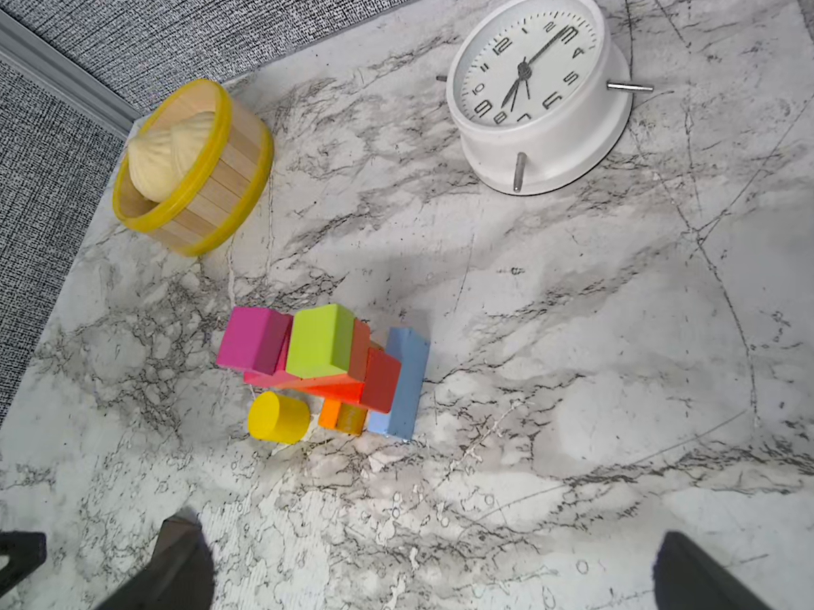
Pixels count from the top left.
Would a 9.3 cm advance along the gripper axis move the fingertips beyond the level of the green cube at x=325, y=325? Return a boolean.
false
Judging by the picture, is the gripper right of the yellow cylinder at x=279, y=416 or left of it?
right
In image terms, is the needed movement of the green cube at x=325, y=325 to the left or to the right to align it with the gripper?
right
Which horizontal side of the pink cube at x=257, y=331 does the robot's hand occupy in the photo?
right
